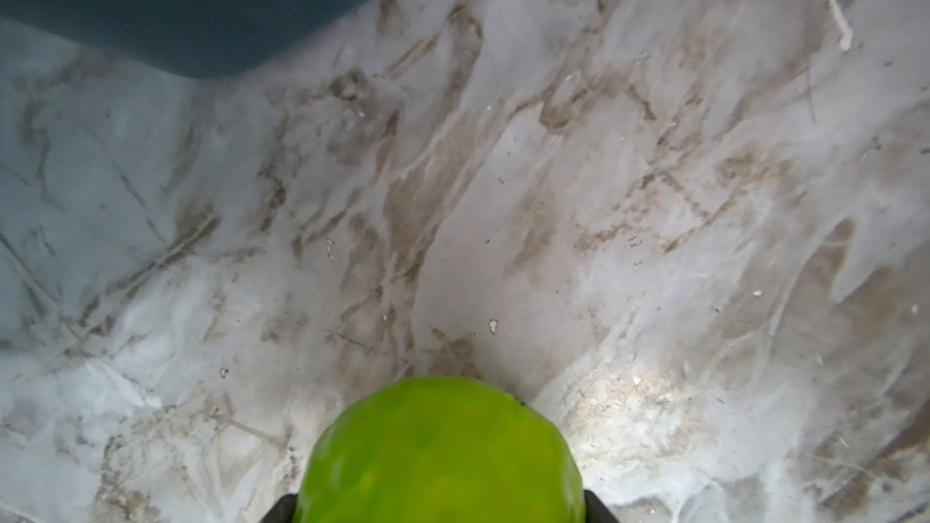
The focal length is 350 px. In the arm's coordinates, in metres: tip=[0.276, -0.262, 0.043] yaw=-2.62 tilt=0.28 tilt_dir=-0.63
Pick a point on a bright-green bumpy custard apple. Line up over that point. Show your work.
Bright-green bumpy custard apple: pixel (442, 509)
Where the gripper would land: (452, 442)
Error right in the picture: about 0.004 m
Error up in the picture: about 0.022 m (measured in the arm's xy plane; from this camera angle, the point appears below the landing spot)
Picture right, in the arm's axes = (cos(yaw), sin(yaw)) = (cos(-2.62), sin(-2.62)) = (-0.867, -0.498)
Picture up, in the arm's axes = (-sin(yaw), cos(yaw)) = (0.498, -0.867)
Move = error right * picture right + error up * picture up = 0.004 * (-0.867, -0.498) + 0.022 * (0.498, -0.867) = (0.007, -0.021) m
New position = tip + move = (0.276, -0.262) + (0.007, -0.021) = (0.283, -0.283) m
Length of the move = sqrt(0.007^2 + (-0.021)^2) = 0.022 m
Lined up before moving (within 0.02 m)? 0.022 >= 0.02, so no
